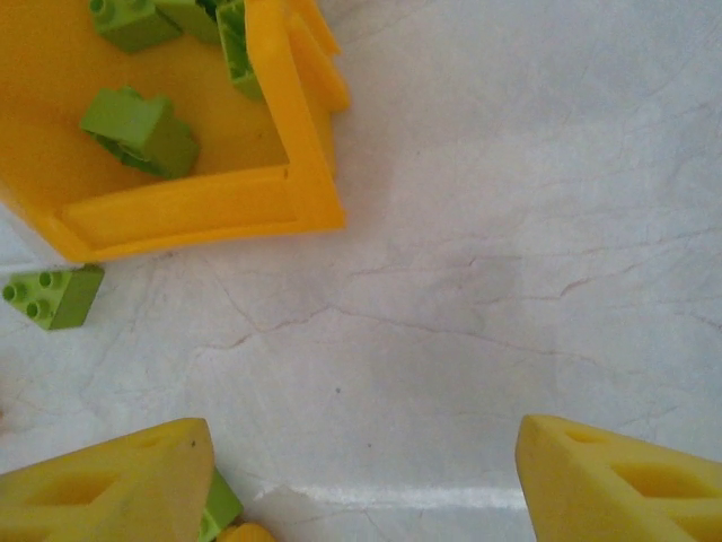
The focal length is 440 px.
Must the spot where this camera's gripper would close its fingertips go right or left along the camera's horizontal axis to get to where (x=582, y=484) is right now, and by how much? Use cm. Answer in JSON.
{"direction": "right", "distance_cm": 3.3}

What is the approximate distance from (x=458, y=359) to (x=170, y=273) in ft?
0.448

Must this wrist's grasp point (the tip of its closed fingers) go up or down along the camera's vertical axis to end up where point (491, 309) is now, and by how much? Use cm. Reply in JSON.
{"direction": "up", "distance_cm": 2.1}

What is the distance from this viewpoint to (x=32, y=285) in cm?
20.6

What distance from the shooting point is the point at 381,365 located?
182 mm

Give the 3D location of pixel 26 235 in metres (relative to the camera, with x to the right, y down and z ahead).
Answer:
(-0.129, -0.015, 0.172)

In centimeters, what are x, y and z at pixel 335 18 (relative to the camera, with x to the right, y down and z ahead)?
(-0.9, -10.8, 18.7)

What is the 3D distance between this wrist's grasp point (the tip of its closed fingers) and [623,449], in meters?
0.048

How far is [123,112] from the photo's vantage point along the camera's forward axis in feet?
0.561

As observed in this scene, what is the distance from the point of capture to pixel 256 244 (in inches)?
7.75

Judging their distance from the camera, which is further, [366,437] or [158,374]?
[158,374]

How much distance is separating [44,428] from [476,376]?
0.725 ft

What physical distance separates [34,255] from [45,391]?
0.286 ft

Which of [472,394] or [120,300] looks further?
[120,300]

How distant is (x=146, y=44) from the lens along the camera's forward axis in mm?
202

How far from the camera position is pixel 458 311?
0.174 m

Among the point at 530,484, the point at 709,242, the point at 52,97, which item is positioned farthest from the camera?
the point at 52,97

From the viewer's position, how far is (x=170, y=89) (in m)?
0.204

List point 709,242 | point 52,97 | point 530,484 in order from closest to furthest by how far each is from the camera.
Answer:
point 530,484 < point 709,242 < point 52,97

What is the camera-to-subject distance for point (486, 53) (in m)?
0.171

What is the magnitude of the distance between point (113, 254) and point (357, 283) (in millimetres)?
99

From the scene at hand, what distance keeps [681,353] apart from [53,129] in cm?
24.9

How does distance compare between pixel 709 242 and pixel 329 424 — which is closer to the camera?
pixel 709 242

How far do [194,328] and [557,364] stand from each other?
156 millimetres

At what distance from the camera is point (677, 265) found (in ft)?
0.505

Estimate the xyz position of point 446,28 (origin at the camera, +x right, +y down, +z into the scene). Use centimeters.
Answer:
(3.6, -9.7, 17.5)

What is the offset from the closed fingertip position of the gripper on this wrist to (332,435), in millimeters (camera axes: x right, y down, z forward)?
(-11, 34, 95)
